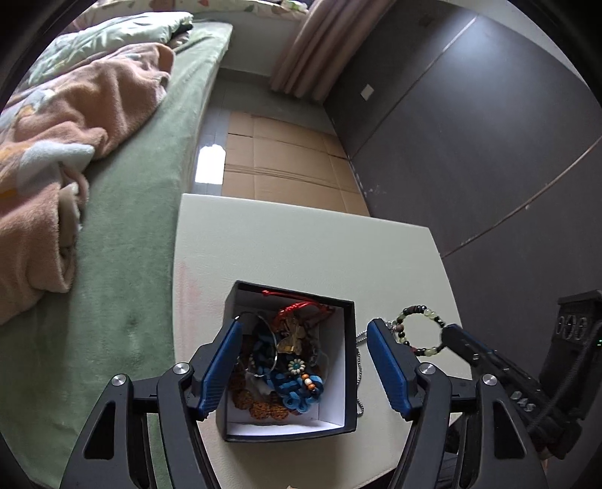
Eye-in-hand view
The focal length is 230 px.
Q: Can you see whether pixel (212, 340) or pixel (201, 229) is farther from the camera?
A: pixel (201, 229)
Q: is pixel (117, 371) nearer to camera compared to pixel (388, 158)
Answer yes or no.
A: yes
Q: nearer the camera? pixel (277, 201) or pixel (320, 88)
A: pixel (277, 201)
